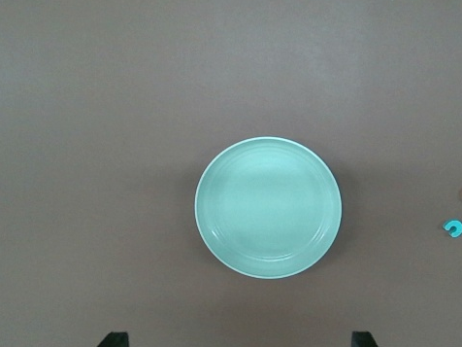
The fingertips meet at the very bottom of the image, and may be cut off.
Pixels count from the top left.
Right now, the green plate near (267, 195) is 14 inches from the gripper tips.
